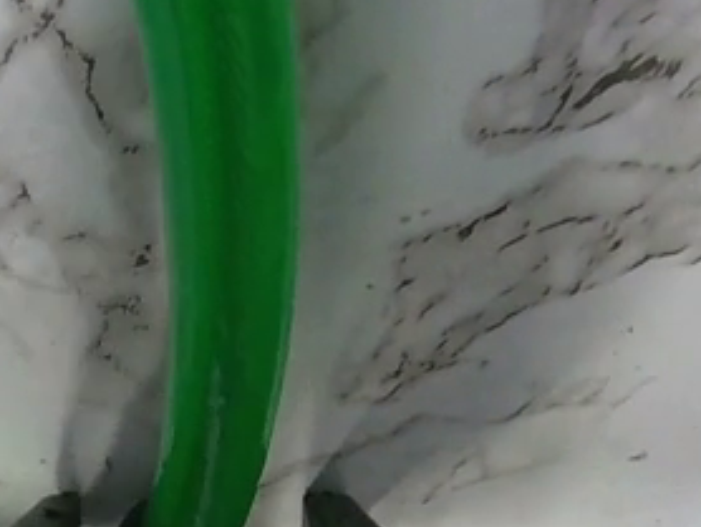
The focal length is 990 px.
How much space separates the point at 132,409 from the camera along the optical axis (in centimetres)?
13.2

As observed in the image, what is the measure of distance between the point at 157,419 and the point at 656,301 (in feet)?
0.216

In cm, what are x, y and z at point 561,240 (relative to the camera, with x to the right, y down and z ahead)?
(2.4, -0.2, 11.7)

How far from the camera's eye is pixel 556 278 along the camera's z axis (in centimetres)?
12.0

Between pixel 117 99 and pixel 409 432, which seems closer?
pixel 117 99

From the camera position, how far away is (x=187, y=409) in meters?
0.123

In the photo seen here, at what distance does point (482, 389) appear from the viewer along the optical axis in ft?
0.429

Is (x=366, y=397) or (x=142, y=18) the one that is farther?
(x=366, y=397)

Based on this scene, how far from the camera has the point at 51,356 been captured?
0.412 ft

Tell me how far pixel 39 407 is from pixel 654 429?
0.084 metres

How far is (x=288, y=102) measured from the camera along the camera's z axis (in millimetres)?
101

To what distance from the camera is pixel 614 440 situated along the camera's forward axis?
138mm

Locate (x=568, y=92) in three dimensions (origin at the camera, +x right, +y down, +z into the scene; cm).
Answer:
(2.2, -1.7, 10.5)

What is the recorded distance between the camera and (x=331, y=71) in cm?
10.3

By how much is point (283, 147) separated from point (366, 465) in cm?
5.5

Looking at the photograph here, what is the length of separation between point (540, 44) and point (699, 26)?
1.5 cm

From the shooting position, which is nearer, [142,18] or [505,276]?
[142,18]
